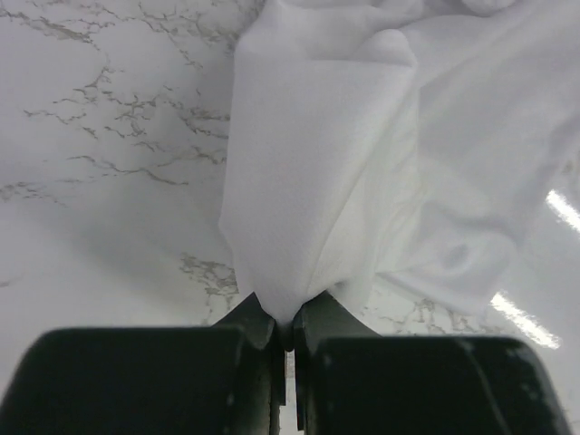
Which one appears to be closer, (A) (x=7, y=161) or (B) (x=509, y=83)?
(A) (x=7, y=161)

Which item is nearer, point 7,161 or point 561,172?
point 7,161

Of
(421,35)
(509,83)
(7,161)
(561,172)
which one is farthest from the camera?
(561,172)

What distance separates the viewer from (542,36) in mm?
258

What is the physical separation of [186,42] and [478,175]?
0.225 m

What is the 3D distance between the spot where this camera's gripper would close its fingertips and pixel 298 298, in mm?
52

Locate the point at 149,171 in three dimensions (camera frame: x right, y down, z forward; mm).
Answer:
(-90, -29, 221)

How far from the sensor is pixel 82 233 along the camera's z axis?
0.711 feet

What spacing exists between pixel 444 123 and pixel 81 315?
278mm

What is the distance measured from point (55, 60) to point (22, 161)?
6.2 centimetres

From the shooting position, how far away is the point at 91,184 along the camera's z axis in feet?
0.703

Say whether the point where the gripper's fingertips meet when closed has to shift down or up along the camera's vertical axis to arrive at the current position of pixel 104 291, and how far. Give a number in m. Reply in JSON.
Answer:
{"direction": "down", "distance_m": 0.027}

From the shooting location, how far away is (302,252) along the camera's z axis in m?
0.116

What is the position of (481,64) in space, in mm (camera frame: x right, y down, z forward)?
(133, -110, 251)

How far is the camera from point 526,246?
289 millimetres

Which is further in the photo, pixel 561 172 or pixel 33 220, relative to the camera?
pixel 561 172

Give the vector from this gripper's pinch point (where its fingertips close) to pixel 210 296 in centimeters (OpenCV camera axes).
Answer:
(-5.5, 3.4, 8.9)

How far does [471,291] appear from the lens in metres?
0.271

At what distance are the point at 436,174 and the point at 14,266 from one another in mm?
283

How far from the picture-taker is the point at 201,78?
0.220 metres

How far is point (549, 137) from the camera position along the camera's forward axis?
27.7 cm

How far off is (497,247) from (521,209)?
3.8 cm

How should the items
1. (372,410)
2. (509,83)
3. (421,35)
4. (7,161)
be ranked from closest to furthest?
1. (372,410)
2. (7,161)
3. (421,35)
4. (509,83)

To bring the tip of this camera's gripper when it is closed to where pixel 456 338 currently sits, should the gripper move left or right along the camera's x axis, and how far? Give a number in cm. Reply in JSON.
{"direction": "right", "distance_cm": 1.7}

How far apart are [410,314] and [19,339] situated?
0.265m

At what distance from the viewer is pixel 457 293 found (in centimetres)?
26.9

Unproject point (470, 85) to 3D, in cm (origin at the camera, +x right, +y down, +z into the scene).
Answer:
(12.6, -9.6, 25.4)
